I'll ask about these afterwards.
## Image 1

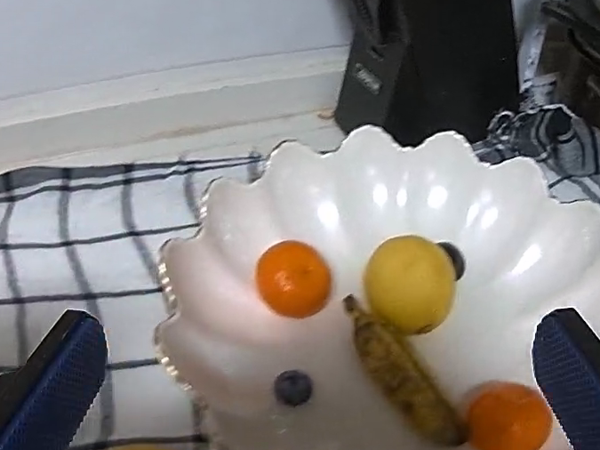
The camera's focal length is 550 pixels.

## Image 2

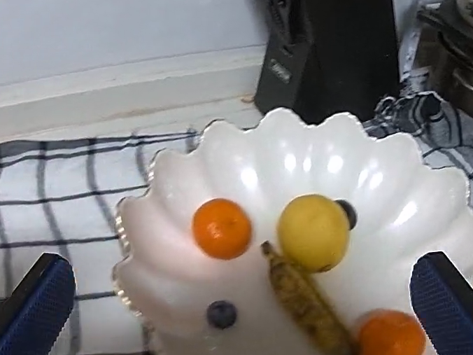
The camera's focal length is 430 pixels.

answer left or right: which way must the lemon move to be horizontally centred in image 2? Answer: left
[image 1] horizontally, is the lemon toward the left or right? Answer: right
